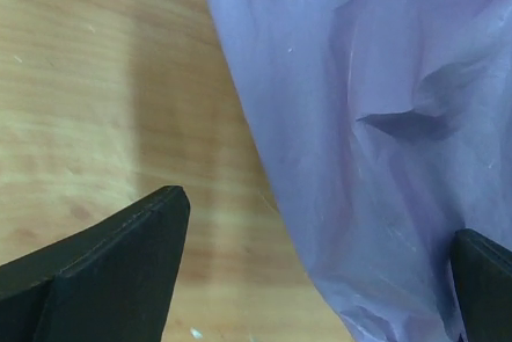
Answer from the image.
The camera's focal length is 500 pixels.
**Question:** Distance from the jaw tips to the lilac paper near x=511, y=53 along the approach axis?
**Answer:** Close to 46 millimeters.

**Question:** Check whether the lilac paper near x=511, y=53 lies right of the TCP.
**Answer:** yes

